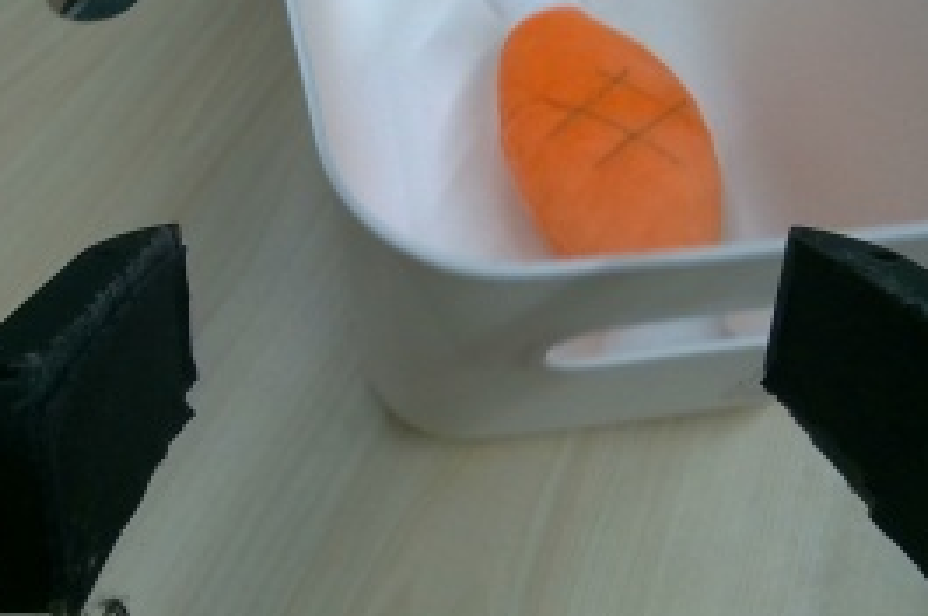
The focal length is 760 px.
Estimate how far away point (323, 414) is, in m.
0.271
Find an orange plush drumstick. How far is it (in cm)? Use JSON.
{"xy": [607, 138], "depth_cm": 28.9}
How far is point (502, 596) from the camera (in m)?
0.244
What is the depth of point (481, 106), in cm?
33.4
